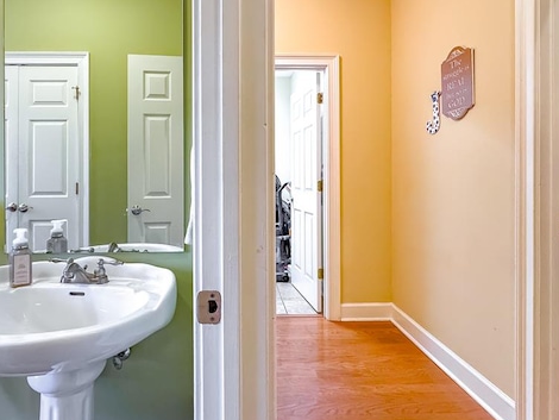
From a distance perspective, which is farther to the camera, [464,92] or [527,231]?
[464,92]

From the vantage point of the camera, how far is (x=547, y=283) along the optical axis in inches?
62.6

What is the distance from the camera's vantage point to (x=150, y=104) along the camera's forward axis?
130 cm

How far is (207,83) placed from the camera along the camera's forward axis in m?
0.62

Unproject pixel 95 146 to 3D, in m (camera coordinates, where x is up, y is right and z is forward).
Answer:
(0.22, -0.63, 1.31)

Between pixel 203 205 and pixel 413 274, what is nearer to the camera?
pixel 203 205

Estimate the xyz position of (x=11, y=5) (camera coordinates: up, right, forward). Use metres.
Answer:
(0.69, -0.90, 1.23)

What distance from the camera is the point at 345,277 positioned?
3.03 m

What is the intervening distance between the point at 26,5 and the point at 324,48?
2079mm

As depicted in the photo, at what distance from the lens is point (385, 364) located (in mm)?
2389

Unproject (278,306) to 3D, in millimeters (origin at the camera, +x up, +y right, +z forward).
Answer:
(-830, -11, 3448)

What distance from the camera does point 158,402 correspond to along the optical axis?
1.38 m

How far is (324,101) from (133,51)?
190cm

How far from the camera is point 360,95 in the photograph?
2.93 metres

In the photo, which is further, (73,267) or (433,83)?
(433,83)

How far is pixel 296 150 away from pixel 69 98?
108 inches

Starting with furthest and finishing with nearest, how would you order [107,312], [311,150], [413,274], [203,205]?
[311,150] → [413,274] → [107,312] → [203,205]

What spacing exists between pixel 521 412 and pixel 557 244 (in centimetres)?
71

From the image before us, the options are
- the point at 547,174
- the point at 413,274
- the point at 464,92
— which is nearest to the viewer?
the point at 547,174

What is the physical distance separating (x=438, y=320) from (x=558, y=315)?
2.74 feet

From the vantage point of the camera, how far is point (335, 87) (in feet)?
9.50

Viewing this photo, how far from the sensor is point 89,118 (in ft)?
4.27

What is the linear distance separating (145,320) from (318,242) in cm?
229
